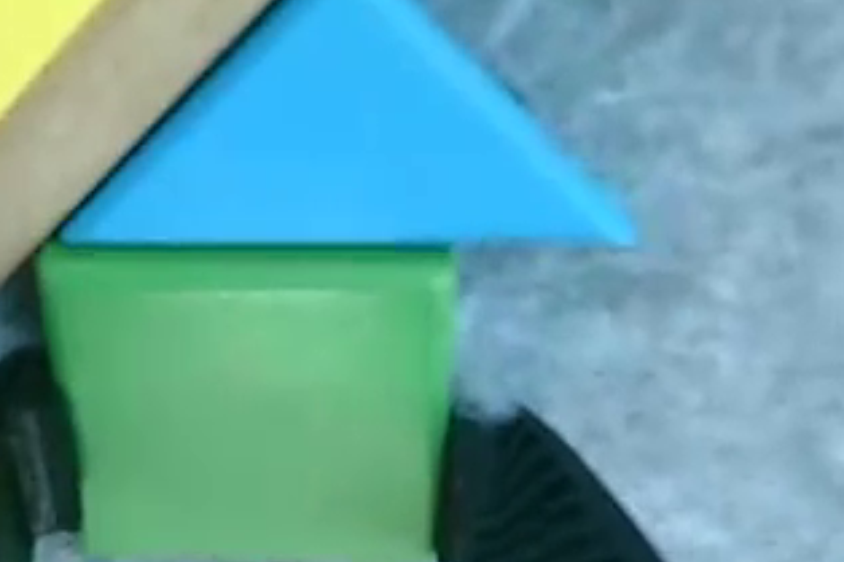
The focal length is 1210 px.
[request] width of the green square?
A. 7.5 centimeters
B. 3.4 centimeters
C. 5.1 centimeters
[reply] B. 3.4 centimeters
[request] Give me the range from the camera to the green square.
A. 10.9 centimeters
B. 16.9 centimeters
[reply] A. 10.9 centimeters
